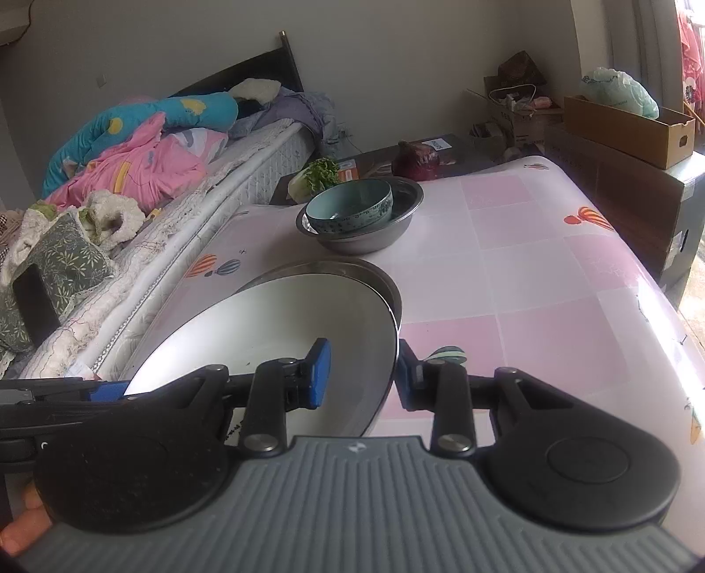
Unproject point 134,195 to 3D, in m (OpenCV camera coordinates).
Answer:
(-0.595, -0.197, 0.721)

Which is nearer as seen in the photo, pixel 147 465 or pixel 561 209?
pixel 147 465

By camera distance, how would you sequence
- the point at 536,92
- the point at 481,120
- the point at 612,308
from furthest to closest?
the point at 481,120
the point at 536,92
the point at 612,308

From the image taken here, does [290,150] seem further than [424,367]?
Yes

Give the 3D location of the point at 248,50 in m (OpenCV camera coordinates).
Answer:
(-0.644, -1.297, 1.557)

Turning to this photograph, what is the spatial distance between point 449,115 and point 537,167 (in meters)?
1.419

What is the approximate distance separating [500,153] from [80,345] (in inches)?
69.27

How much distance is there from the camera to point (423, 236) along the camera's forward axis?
0.414 metres

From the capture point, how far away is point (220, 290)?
17.22 inches

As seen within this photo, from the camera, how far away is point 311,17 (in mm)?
1440

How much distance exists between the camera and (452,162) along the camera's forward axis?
0.732 metres

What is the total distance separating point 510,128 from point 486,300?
151.1 cm

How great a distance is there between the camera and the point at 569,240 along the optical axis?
32.5cm

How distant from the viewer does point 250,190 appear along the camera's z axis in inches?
39.26

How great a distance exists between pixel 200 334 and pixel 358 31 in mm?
1875

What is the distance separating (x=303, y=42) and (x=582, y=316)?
1921mm

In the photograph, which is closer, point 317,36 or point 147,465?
point 147,465

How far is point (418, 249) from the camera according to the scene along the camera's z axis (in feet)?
1.293

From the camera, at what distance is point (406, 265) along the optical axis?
1.235ft

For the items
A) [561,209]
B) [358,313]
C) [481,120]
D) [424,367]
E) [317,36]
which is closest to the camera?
[424,367]

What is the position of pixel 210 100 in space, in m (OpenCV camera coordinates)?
(-0.578, -0.666, 1.084)

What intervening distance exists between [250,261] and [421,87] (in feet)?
5.372

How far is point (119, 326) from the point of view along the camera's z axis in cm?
45.6
